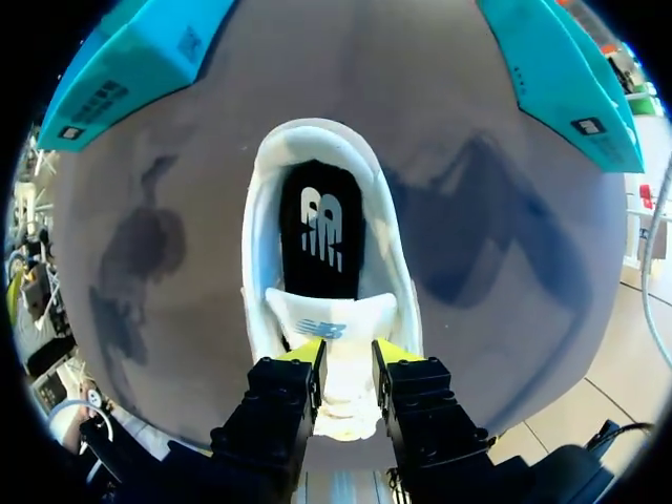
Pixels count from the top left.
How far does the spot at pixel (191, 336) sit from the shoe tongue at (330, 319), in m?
Around 0.22 metres, point to point.
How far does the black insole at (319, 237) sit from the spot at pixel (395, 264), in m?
Around 0.06 metres, point to point.
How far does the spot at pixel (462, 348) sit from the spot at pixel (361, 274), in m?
Around 0.18 metres, point to point.
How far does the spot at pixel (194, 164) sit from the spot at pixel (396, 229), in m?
Around 0.21 metres, point to point.
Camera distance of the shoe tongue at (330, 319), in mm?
The depth is 101 millimetres.
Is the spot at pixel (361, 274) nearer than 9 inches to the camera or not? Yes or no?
yes
